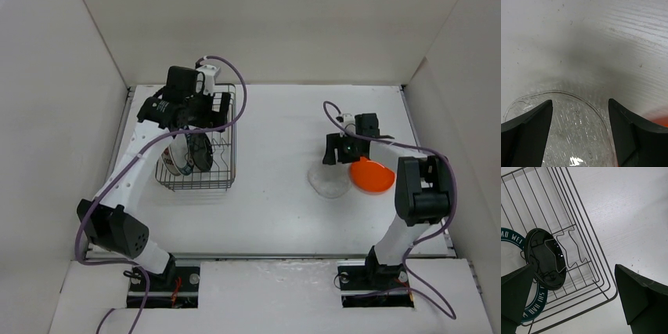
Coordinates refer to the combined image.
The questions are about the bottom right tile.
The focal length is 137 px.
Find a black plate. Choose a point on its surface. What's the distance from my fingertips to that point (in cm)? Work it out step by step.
Where the fingertips would meet: pixel (573, 267), depth ≈ 14.9 cm
Black plate: pixel (545, 259), depth ≈ 31.0 cm
Forward = object depth − fingertip depth = 31.0 − 14.9 = 16.1 cm
Right of the fingertips ≈ -6.9 cm
Down from the fingertips ≈ 0.0 cm
Total distance = √(forward² + right² + down²) = √(16.1² + (-6.9)² + 0.0²) = 17.5 cm
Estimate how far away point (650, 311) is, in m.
0.076
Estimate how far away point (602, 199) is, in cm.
39.0
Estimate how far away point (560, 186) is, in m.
0.379
